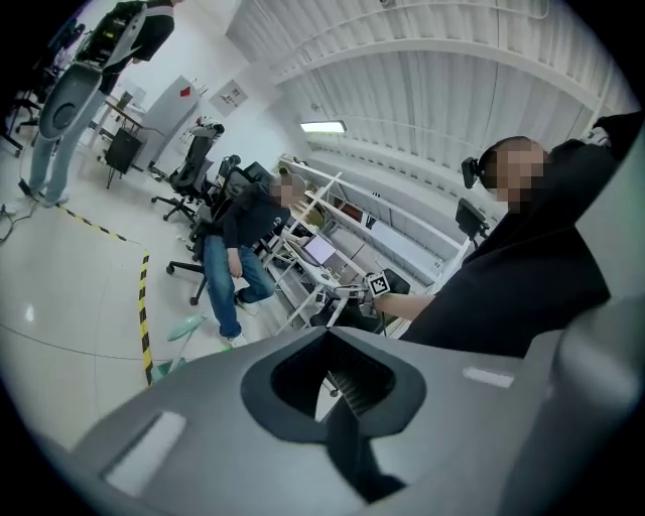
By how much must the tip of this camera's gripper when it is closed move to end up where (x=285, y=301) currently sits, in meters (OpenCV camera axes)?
(-0.583, 0.639, 2.060)

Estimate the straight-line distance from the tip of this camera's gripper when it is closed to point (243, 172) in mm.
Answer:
1492

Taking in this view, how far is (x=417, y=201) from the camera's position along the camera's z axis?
2283 millimetres

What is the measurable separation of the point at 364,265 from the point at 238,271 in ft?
9.993

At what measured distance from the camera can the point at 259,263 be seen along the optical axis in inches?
44.57

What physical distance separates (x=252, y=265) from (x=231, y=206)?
46.2 cm

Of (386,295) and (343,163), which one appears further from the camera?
(343,163)

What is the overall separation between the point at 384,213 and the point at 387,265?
1584mm

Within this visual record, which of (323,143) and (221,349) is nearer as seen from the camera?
(221,349)

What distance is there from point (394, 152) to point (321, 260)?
2265 millimetres

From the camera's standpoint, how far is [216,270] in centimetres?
77.9

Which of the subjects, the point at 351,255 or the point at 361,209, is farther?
the point at 351,255

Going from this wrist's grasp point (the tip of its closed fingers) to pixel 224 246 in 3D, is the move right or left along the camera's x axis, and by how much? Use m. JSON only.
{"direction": "left", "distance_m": 0.674}

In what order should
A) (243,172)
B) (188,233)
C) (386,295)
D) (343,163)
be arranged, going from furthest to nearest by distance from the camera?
(343,163)
(188,233)
(243,172)
(386,295)

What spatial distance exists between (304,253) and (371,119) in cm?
237.3

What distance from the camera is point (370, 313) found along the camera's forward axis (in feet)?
1.814

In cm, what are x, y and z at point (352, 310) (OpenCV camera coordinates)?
(27.6, 55.1, 144.0)

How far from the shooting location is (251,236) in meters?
1.078

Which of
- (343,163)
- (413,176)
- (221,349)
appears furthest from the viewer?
(343,163)

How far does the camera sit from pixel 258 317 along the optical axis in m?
1.432

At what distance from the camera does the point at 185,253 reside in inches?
50.09

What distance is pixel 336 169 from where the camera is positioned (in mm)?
3485

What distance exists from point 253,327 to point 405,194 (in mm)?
2962

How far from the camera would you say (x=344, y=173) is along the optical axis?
341.1 centimetres

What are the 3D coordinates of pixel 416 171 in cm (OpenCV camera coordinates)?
(161.8, -146.9, 222.5)

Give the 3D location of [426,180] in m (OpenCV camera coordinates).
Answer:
(1.799, -1.313, 2.215)

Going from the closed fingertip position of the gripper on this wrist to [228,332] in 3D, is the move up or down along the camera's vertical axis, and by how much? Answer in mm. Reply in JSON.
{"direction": "down", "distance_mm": 449}
